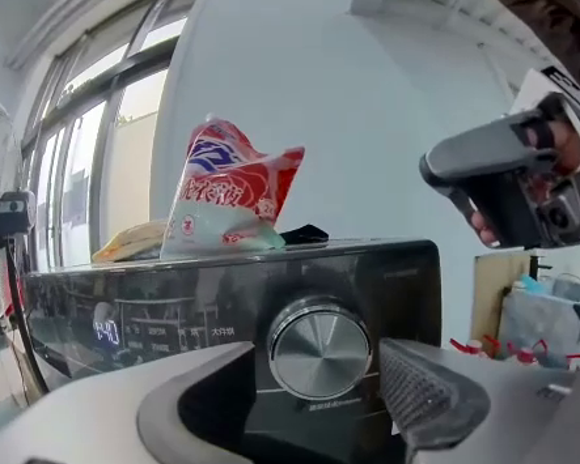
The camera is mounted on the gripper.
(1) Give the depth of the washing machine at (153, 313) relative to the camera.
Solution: Roughly 126 millimetres.
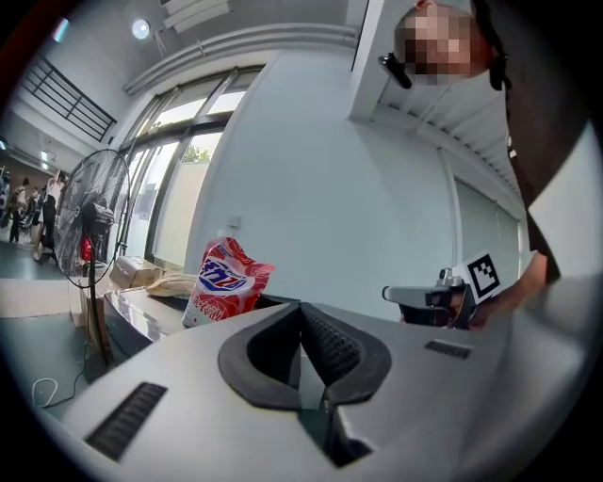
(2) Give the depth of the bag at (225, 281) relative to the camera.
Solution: Roughly 309 millimetres.
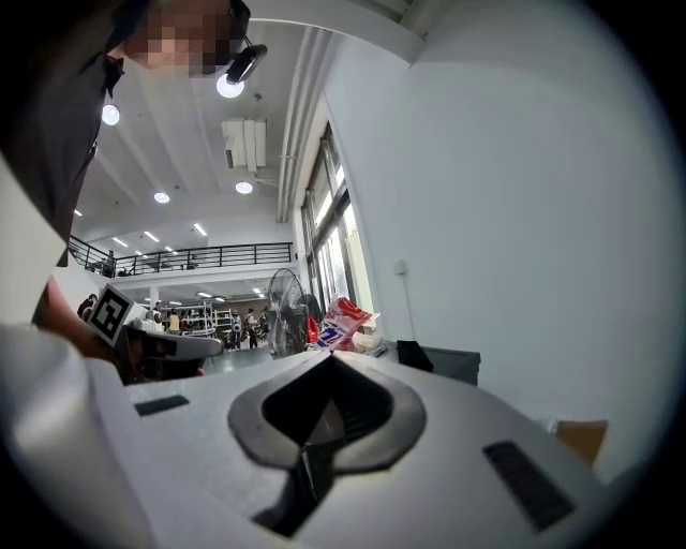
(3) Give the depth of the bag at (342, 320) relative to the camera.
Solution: Roughly 446 millimetres.
